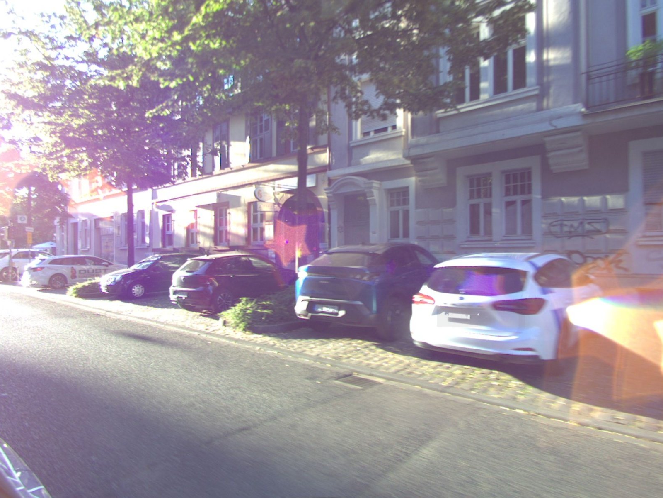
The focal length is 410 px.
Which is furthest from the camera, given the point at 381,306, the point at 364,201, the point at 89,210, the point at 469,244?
the point at 89,210

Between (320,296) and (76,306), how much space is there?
9.92 meters

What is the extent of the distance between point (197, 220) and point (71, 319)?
43.0 ft

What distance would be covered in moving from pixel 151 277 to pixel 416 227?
8.92 meters

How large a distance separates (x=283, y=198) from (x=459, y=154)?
790 cm

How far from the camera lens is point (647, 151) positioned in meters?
9.41

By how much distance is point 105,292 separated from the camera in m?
13.4

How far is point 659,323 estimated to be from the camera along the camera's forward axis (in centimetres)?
810

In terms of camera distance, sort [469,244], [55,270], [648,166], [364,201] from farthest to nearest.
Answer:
[55,270]
[364,201]
[469,244]
[648,166]

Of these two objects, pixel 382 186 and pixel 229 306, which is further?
pixel 382 186

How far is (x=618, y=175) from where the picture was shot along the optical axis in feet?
31.6

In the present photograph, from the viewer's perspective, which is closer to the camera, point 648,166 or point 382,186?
point 648,166

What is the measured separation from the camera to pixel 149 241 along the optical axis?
25.3 m

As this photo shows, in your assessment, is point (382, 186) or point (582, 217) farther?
point (382, 186)

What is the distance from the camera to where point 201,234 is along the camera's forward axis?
21491 millimetres

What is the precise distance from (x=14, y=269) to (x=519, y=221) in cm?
2604

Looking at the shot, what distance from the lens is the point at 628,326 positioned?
791 centimetres

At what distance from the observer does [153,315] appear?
10.6m

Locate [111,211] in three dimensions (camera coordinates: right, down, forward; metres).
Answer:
(-15.73, -2.60, 29.42)

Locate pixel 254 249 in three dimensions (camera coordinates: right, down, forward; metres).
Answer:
(-3.47, 0.02, 18.52)

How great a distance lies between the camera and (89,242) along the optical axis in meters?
32.1

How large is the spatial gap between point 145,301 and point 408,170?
9569 mm

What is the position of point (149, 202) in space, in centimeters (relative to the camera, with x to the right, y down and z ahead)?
(-1121, -279, 2539)
